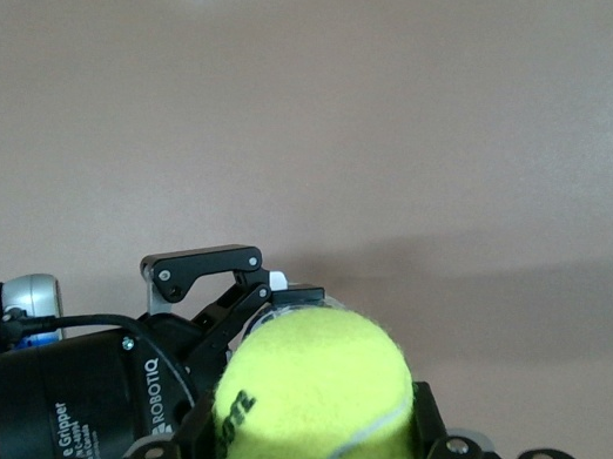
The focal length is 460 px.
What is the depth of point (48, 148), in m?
0.460
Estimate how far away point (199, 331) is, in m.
0.243
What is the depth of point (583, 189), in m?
0.362
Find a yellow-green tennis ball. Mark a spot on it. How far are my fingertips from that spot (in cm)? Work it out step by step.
Where the fingertips would meet: at (318, 402), depth ≈ 16.4 cm
Yellow-green tennis ball: at (315, 392), depth ≈ 12.6 cm
Forward = object depth - fingertip depth = 12.6 - 16.4 = -3.8 cm
Right of the fingertips ≈ 0.2 cm
Down from the fingertips ≈ -1.6 cm
Total distance = √(forward² + right² + down²) = √((-3.8)² + 0.2² + (-1.6)²) = 4.1 cm
